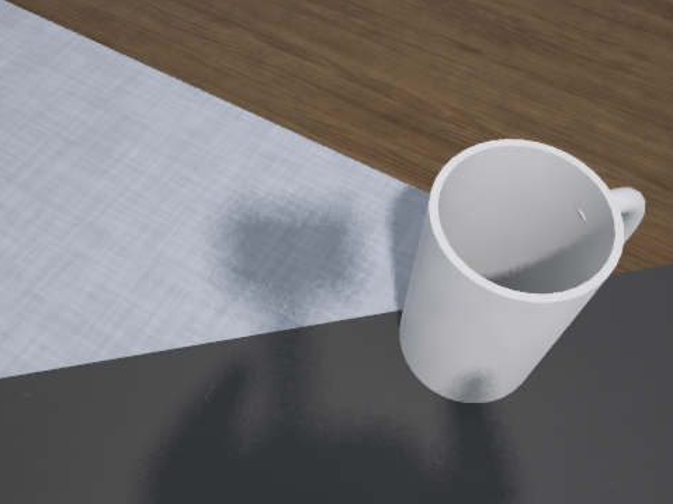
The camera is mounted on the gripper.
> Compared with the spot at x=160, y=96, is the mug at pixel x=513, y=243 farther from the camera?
No.
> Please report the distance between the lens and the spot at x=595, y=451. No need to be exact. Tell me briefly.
Looks like 27cm.
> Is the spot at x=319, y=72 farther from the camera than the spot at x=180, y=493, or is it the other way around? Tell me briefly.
Looks like the spot at x=319, y=72.
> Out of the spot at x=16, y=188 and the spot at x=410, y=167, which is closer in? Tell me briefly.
The spot at x=16, y=188 is the nearer one.
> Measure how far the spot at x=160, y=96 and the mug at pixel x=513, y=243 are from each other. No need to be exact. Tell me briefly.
Close to 23cm.
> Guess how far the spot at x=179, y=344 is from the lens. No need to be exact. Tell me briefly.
It's about 30cm away.
